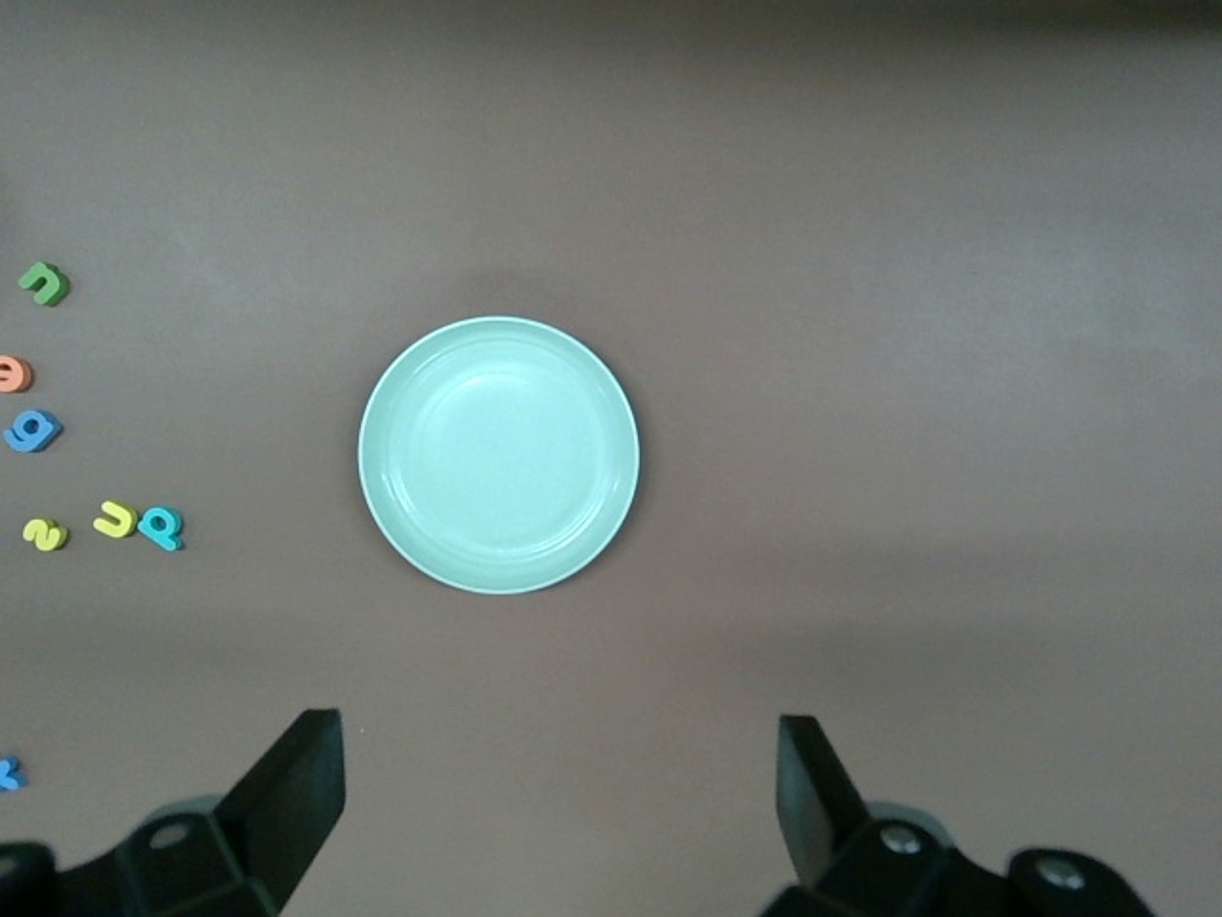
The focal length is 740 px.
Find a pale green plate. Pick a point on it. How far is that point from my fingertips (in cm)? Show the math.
Where the fingertips would meet: at (567, 730), depth ≈ 16.4 cm
Pale green plate: at (499, 459), depth ≈ 54.6 cm
Forward = object depth − fingertip depth = 54.6 − 16.4 = 38.2 cm
Right of the fingertips ≈ -7.5 cm
Down from the fingertips ≈ -6.1 cm
Total distance = √(forward² + right² + down²) = √(38.2² + (-7.5)² + (-6.1)²) = 39.4 cm
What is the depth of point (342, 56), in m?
0.519
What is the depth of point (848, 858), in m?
0.103
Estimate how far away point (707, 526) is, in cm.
56.2
